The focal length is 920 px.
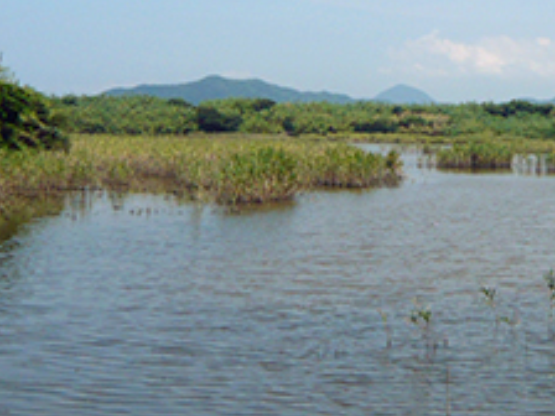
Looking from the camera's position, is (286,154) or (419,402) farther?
(286,154)

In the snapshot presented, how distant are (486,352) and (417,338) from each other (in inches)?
39.8

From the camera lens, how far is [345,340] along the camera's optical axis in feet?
35.7

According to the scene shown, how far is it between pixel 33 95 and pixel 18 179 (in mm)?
5506

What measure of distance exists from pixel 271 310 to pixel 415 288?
250 centimetres

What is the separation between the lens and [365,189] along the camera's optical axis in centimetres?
3252

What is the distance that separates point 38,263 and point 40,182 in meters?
12.6

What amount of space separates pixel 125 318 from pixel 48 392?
10.7 feet

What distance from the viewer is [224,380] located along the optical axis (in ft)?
30.7

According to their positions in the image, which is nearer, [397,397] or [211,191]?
[397,397]

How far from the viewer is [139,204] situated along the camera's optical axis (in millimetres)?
26363

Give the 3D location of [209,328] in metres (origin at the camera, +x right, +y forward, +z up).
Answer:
(-0.81, 11.72, -1.48)

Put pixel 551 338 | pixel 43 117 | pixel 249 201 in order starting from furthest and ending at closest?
pixel 43 117 → pixel 249 201 → pixel 551 338

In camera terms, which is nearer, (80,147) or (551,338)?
(551,338)

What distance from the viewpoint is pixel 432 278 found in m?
14.8

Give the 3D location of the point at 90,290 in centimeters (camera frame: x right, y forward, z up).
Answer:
(-268, 1430, -122)

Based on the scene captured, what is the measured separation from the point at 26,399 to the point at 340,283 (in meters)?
6.54

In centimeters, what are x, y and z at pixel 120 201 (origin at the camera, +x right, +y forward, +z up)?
(-431, 2710, 18)

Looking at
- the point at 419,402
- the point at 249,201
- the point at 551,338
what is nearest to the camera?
the point at 419,402

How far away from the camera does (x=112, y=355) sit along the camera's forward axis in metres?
10.5

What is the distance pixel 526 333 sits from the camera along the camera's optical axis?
10.9 meters

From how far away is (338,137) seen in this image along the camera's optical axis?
7254cm

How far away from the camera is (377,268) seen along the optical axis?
15.9 metres
